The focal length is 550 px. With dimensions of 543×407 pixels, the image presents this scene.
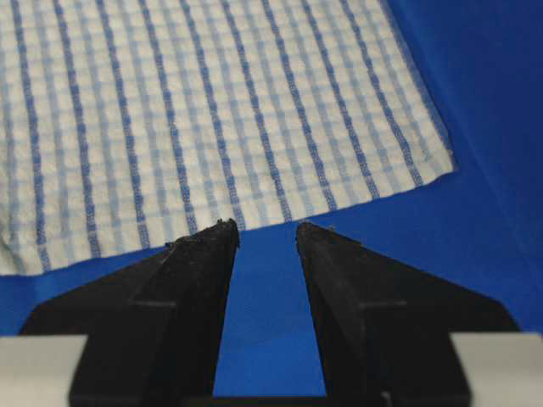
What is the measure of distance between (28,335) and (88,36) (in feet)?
1.04

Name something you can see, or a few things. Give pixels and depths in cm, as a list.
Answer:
- towel (212, 110): 34.0 cm

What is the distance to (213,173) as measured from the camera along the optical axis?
32.3 cm

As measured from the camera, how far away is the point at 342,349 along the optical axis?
111 mm

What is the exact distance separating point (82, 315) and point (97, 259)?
22.6 centimetres

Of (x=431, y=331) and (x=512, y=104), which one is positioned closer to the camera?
(x=431, y=331)

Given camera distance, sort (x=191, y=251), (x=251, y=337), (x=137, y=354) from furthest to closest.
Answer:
(x=251, y=337) > (x=191, y=251) > (x=137, y=354)

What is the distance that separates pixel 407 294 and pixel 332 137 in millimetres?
254

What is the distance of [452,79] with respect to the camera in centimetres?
36.4

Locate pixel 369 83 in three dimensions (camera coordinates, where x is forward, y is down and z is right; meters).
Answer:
(0.358, -0.083, 0.066)

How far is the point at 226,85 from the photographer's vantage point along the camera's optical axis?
348 mm

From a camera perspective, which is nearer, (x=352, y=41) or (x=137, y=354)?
(x=137, y=354)

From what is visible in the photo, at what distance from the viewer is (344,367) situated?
0.11 meters

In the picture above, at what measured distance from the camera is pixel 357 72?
36.0cm

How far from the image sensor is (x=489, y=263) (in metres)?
0.32

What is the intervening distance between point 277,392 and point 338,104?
178mm

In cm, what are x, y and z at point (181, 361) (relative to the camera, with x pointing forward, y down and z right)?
(8.0, 2.2, -1.3)

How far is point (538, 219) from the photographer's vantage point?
325 mm
